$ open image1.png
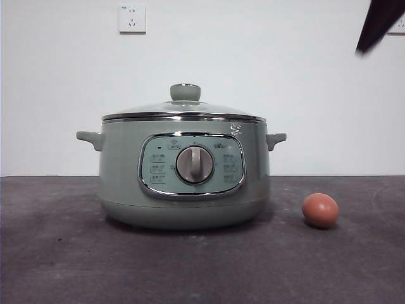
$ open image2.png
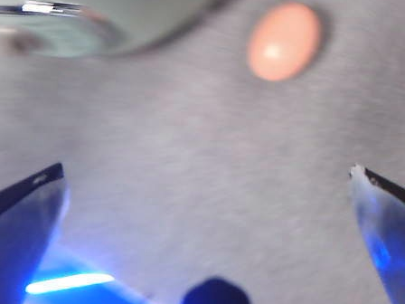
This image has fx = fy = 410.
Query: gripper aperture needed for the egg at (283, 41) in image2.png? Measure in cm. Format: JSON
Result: {"estimate_cm": 6.0}
